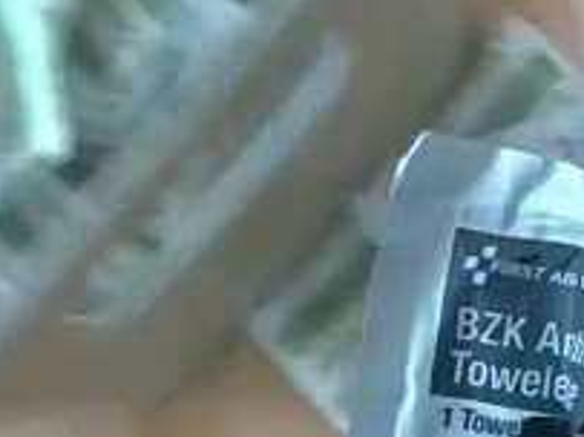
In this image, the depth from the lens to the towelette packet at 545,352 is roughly 10 centimeters.
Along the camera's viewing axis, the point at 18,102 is 19 centimeters out.
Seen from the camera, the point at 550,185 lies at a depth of 11 centimeters.
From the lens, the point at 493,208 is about 11 centimeters away.
